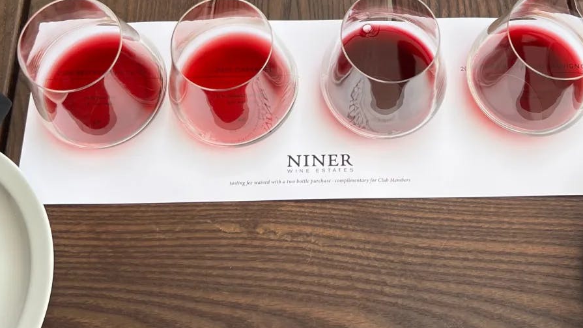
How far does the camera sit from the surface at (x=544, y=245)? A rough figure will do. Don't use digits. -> Sixty-two centimetres.
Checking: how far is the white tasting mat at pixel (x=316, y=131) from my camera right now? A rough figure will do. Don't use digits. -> Sixty-five centimetres.
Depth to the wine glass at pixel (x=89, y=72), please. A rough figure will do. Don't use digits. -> Sixty-three centimetres.
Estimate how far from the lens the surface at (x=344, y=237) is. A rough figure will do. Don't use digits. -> Sixty-two centimetres.
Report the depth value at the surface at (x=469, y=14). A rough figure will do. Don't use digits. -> Sixty-nine centimetres.
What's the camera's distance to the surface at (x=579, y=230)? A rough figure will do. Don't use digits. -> Sixty-two centimetres.
